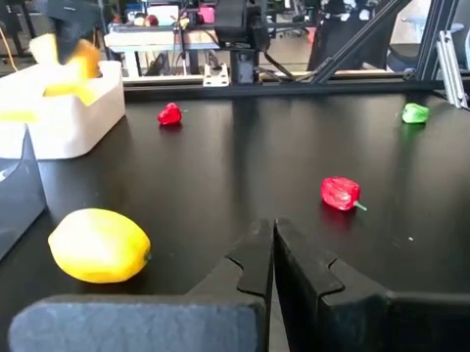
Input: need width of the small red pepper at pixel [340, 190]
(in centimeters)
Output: Approximately 3.6 centimeters
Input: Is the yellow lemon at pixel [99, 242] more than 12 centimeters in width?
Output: No
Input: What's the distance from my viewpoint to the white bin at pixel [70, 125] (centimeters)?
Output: Approximately 37.8 centimeters
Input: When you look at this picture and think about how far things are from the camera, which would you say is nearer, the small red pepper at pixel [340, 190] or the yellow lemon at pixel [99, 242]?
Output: The yellow lemon
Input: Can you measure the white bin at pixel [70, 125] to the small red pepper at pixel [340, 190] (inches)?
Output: Approximately 12.5 inches
